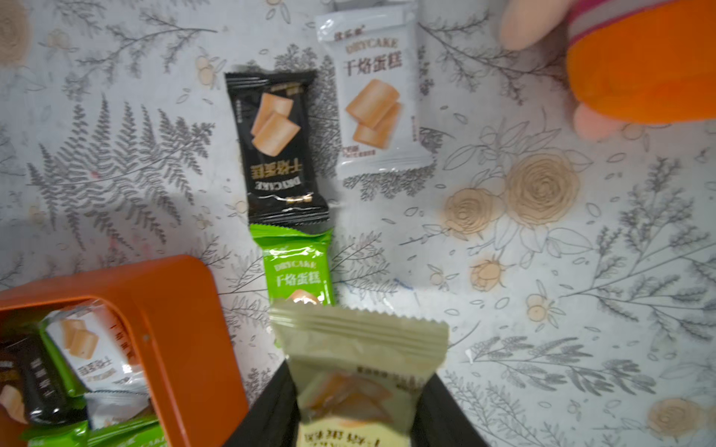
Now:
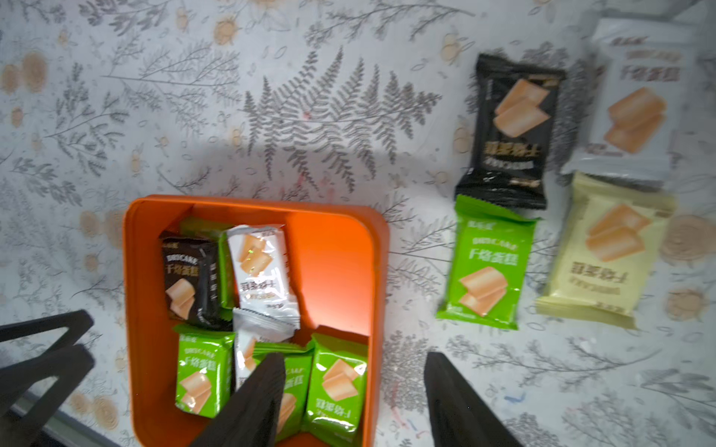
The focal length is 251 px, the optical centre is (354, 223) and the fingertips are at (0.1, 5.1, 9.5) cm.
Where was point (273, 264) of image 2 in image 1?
[101, 341]
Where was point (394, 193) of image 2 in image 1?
[204, 234]
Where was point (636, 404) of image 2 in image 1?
[474, 378]
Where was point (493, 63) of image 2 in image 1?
[240, 81]
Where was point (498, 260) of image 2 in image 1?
[303, 281]
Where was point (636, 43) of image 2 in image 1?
[355, 34]
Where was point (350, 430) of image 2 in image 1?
out of view
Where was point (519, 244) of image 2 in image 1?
[316, 260]
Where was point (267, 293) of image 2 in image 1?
[109, 371]
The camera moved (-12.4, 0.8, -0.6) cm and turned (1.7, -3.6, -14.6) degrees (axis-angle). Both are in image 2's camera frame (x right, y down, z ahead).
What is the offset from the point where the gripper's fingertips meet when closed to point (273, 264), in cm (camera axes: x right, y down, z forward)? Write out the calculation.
Same point in image 1: (101, 341)
Lens distortion: small
Without the rotation = (101, 341) rotated by (-1.7, 3.6, 14.6) degrees = (108, 280)
Parallax in x = 108 - 273 = -165 px
Pixels from centre = 108 - 354 = -246 px
Depth = (focal length · move right - pixels from centre · move ahead) / parallax = (251 · (-12.4) - (-246) · (-0.6)) / (-165) = (-3112.4 - 147.6) / (-165) = -3260 / (-165) = 19.8 cm
Right of the camera ≈ -6.4 cm
Down from the camera ≈ 3.0 cm
Offset = (right, down, depth) - fingertips = (-6.4, 3.0, 19.8) - (0.1, 5.1, 9.5) = (-6.5, -2.1, 10.3) cm
If I closed now, would that point be between the fingertips? no
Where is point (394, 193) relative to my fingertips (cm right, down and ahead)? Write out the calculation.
Same point in image 1: (204, 234)
Lens distortion: small
Without the rotation = (204, 234) rotated by (-1.7, 3.6, 14.6) degrees = (226, 206)
Parallax in x = 226 - 394 = -168 px
Pixels from centre = 226 - 354 = -128 px
Depth = (focal length · move right - pixels from centre · move ahead) / parallax = (251 · (-12.4) - (-128) · (-0.6)) / (-168) = (-3112.4 - 76.8) / (-168) = -3189.2 / (-168) = 19.0 cm
Right of the camera ≈ 3.1 cm
Down from the camera ≈ -2.1 cm
Offset = (right, down, depth) - fingertips = (3.1, -2.1, 19.0) - (0.1, 5.1, 9.5) = (3.0, -7.2, 9.5) cm
If I closed now, would that point be between the fingertips? no
